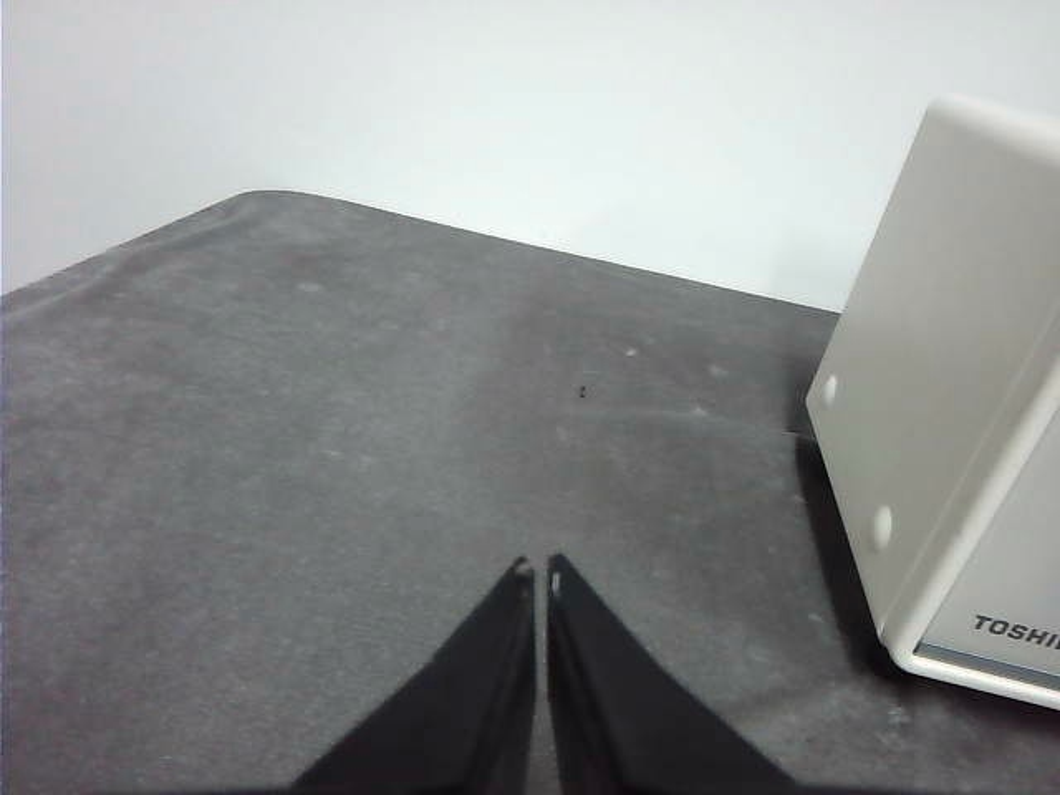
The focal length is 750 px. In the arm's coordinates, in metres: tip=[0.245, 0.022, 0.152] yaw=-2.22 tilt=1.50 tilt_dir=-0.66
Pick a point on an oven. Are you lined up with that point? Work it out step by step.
Oven: pixel (944, 380)
Where the gripper would land, going straight down: below the picture
Offset right in the picture ≈ 0.151 m
Offset up in the picture ≈ 0.157 m
Picture right, in the arm's axes = (cos(yaw), sin(yaw)) = (cos(-2.22), sin(-2.22)) = (-0.605, -0.797)
Picture up, in the arm's axes = (-sin(yaw), cos(yaw)) = (0.797, -0.605)
Move = offset right × picture right + offset up × picture up = 0.151 × (-0.605, -0.797) + 0.157 × (0.797, -0.605) = (0.034, -0.215) m
Goal = tip + move = (0.245, 0.022) + (0.034, -0.215) = (0.279, -0.193) m
Distance to move = √(0.034² + (-0.215)²) = 0.218 m
Lined up (within 0.02 m)? 0.218 ≥ 0.02, so no
